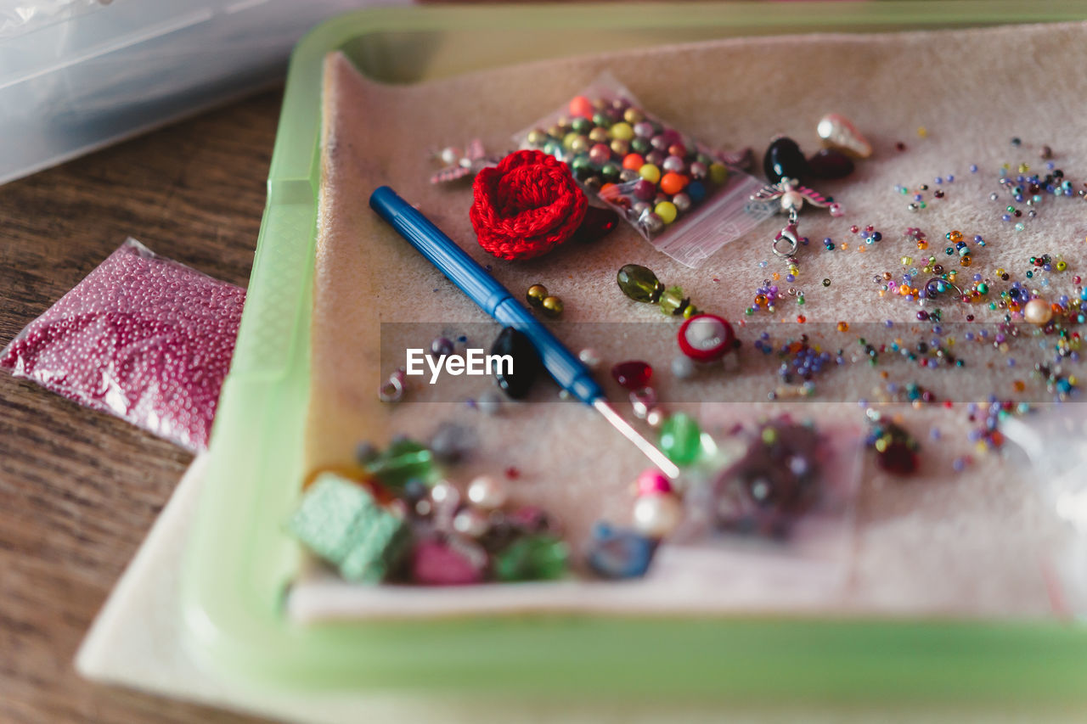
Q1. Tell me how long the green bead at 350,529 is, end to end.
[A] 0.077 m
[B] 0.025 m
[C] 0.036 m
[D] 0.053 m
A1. B

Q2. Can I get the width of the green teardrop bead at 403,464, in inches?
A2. 0.4 in

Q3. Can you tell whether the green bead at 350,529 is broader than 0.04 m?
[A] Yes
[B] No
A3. B

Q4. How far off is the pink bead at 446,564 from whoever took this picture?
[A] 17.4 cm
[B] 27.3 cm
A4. B

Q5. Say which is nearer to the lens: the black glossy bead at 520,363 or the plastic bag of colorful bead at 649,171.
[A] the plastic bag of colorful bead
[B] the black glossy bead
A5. B

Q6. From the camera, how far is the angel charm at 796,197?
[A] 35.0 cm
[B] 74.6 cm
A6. A

